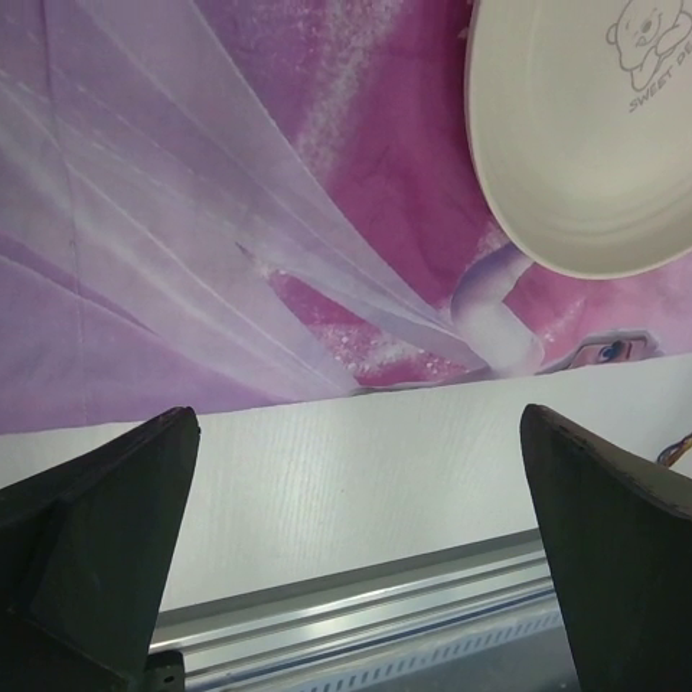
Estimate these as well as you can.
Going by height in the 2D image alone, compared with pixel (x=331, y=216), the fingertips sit lower.
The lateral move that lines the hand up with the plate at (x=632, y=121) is 0.120 m right.
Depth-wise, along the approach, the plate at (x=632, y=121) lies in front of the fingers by 0.153 m.
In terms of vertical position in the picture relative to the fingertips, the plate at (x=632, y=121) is further up.
